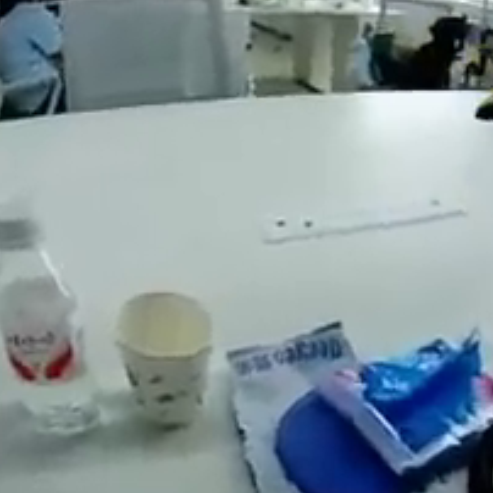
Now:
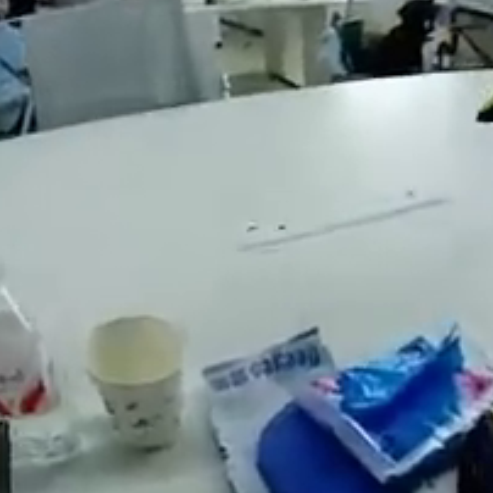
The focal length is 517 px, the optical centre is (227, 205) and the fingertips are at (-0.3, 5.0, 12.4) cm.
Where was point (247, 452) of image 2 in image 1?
[266, 437]
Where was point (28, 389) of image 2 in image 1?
[55, 354]
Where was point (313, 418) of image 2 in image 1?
[334, 407]
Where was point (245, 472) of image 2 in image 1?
[263, 455]
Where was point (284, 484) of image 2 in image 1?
[300, 470]
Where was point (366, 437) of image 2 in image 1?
[386, 426]
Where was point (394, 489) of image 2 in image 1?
[408, 481]
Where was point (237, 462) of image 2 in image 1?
[256, 445]
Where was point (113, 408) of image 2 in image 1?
[137, 381]
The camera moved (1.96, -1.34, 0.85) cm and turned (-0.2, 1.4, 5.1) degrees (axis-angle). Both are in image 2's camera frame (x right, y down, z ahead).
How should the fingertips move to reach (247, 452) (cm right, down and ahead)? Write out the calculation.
Same point in image 1: (266, 437)
Lens distortion: too large to triangulate
Depth ≈ 33.3 cm
Right of the camera ≈ 1.4 cm
Down from the camera ≈ 17.3 cm
Offset = (right, down, depth) − fingertips = (1.4, 17.3, 33.3) − (-0.3, 5.0, 12.4) = (1.7, 12.3, 20.9) cm
Between the fingers? no
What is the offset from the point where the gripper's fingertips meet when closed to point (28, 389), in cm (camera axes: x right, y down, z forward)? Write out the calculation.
Same point in image 1: (55, 354)
Lens distortion: too large to triangulate
Depth ≈ 29.3 cm
Right of the camera ≈ -12.6 cm
Down from the camera ≈ 11.5 cm
Offset = (right, down, depth) − fingertips = (-12.6, 11.5, 29.3) − (-0.3, 5.0, 12.4) = (-12.3, 6.5, 16.9) cm
Between the fingers? no
